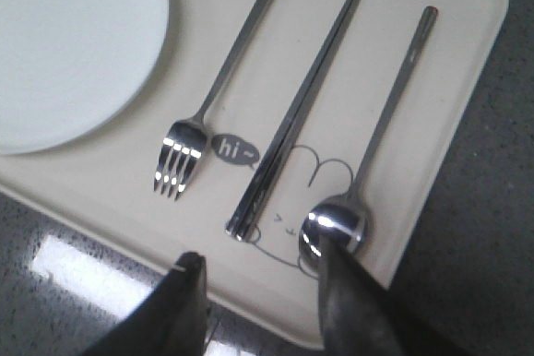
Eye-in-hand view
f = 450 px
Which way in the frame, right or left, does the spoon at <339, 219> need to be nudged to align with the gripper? Left.
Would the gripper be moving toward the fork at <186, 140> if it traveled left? Yes.
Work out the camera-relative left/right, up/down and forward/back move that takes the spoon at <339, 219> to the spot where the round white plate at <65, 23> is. 6.8 inches to the left, 4.9 inches up, 1.9 inches forward.
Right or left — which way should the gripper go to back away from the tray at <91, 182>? Right.
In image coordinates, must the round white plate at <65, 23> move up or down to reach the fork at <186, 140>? Down.
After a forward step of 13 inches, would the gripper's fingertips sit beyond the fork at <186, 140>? Yes.
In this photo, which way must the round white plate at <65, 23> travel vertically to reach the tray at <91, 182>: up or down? Down.
